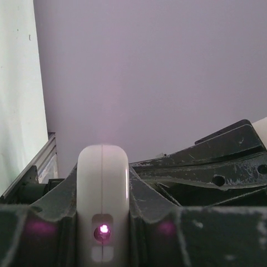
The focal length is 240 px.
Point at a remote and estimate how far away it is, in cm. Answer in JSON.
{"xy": [103, 178], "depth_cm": 7.6}
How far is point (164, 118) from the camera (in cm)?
78.4
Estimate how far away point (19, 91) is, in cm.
57.0
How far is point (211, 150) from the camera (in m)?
0.193
